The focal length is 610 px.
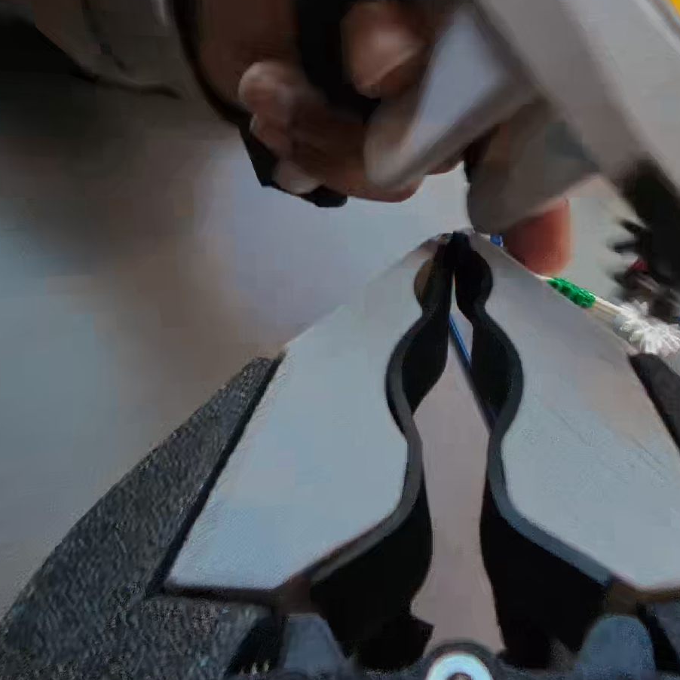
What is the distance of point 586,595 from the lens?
0.064m

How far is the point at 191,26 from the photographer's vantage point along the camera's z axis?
0.194 m

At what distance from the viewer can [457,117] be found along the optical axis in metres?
0.102

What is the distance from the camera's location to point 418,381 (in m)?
0.105

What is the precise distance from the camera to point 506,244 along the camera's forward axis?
0.133 meters

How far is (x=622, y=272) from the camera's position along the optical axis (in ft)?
1.115

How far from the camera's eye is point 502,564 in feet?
0.246

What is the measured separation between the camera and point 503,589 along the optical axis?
2.98 inches

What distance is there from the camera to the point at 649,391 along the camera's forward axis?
8.3 cm
